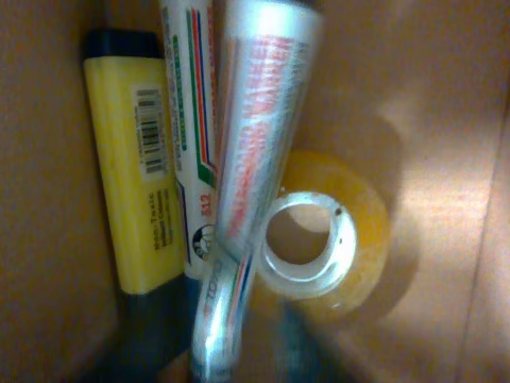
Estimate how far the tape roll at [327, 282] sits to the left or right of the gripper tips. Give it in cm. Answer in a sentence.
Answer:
To be in line with the tape roll at [327, 282], the fingertips should slide 3.6 cm to the right.
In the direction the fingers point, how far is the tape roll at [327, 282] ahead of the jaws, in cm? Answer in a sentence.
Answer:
Along the gripper's pointing direction, the tape roll at [327, 282] lies ahead of the fingertips by 2.3 cm.
